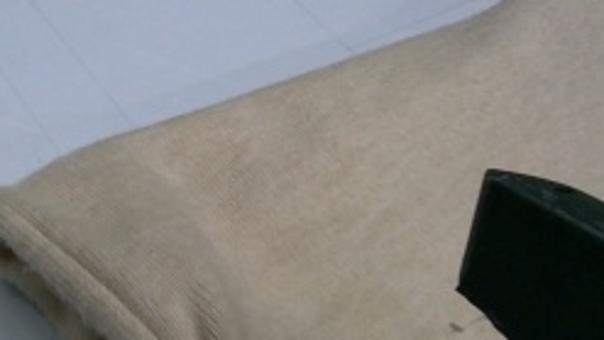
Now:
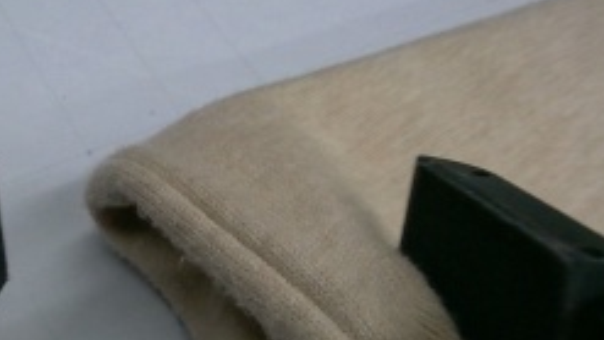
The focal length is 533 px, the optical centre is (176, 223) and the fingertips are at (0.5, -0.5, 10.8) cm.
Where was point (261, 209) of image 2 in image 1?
[86, 228]
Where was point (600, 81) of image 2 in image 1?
[393, 118]
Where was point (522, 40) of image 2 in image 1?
[336, 87]
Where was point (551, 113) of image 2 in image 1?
[351, 145]
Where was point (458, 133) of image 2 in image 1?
[276, 165]
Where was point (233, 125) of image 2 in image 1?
[84, 167]
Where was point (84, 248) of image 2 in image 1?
out of view
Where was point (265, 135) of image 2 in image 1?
[107, 173]
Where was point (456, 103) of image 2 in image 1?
[276, 141]
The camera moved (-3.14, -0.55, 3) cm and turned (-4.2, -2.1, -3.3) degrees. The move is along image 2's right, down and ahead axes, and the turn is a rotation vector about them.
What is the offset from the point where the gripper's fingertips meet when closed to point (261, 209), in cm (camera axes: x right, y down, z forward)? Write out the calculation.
In image 1: (86, 228)
Lens distortion: small
With the camera's turn undone = (86, 228) rotated by (4.2, 2.1, 3.3) degrees = (107, 184)
Disparity in x = 107 - 261 = -154 px
Pixels from centre = 107 - 176 = -69 px
Depth = (focal length * move right - pixels from centre * move ahead) / disparity = (533 * (-3.14) - (-69) * 3) / (-154) = (-1673.62 - (-207)) / (-154) = -1466.62 / (-154) = 9.5 cm
Right of the camera = (x - centre x) * depth / focal length = (261 - 176) * 9.5 / 533 = 1.5 cm
Down from the camera = (y - centre y) * depth / focal length = (209 - 223) * 9.5 / 533 = -0.2 cm
From the fingertips = (right, down, depth) - fingertips = (1.5, -0.2, 9.5) - (0.5, -0.5, 10.8) = (1.0, 0.3, -1.3) cm
Between the fingers? yes
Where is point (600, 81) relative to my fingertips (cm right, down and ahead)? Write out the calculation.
In image 1: (393, 118)
Lens distortion: small
With the camera's turn undone = (393, 118) rotated by (4.2, 2.1, 3.3) degrees = (427, 88)
Disparity in x = 427 - 600 = -173 px
Pixels from centre = 427 - 176 = 251 px
Depth = (focal length * move right - pixels from centre * move ahead) / disparity = (533 * (-3.14) - 251 * 3) / (-173) = (-1673.62 - 753) / (-173) = -2426.62 / (-173) = 14.0 cm
Right of the camera ≈ 11.3 cm
Down from the camera ≈ -3.8 cm
From the fingertips = (right, down, depth) - fingertips = (11.3, -3.8, 14.0) - (0.5, -0.5, 10.8) = (10.8, -3.3, 3.2) cm
Between the fingers? no
